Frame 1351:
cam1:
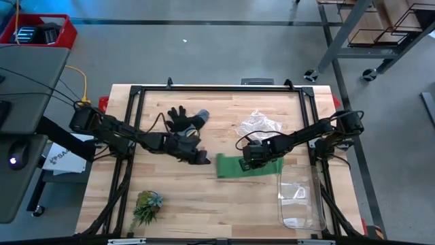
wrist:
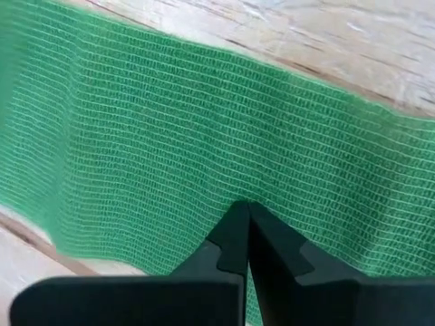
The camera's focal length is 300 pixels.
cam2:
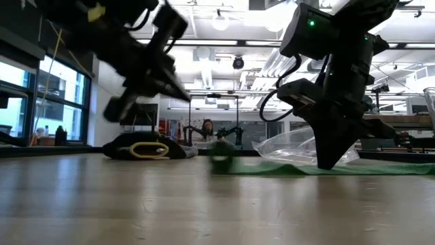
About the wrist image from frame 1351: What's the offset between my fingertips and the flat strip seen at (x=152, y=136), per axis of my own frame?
3.6 cm left; 2.7 cm up; 1.1 cm forward
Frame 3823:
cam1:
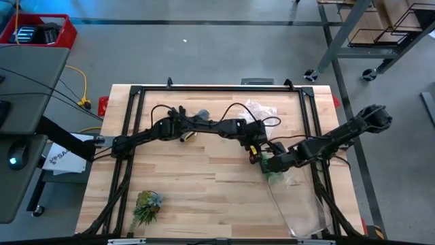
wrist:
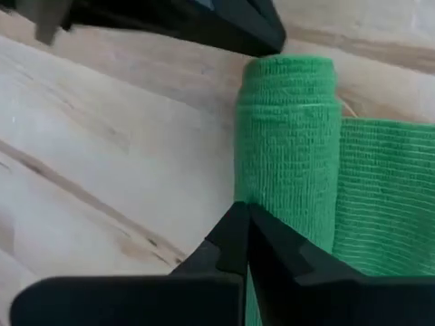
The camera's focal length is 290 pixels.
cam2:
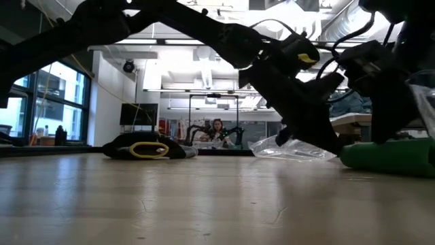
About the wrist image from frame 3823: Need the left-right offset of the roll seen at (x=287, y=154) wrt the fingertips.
1.3 cm right
